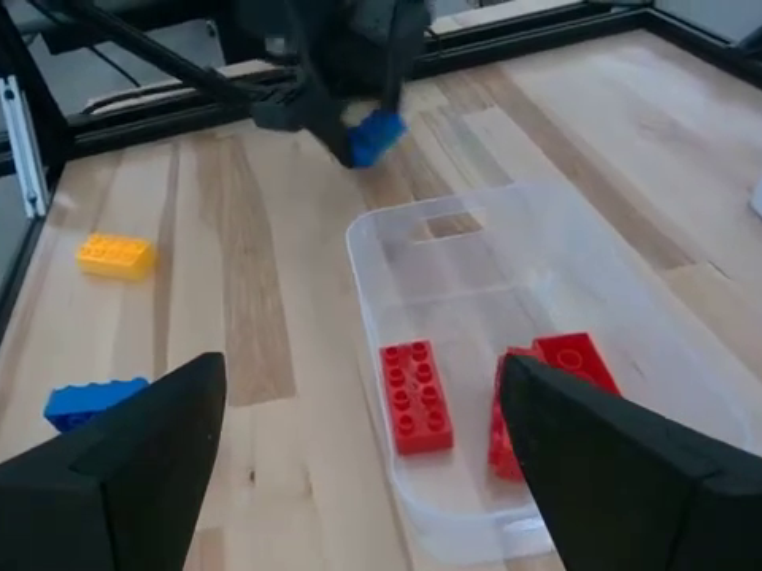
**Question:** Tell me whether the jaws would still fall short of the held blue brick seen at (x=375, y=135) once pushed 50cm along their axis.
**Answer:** No.

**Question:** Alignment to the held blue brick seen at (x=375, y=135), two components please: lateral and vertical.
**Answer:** Right: 4.3cm, up: 2.0cm.

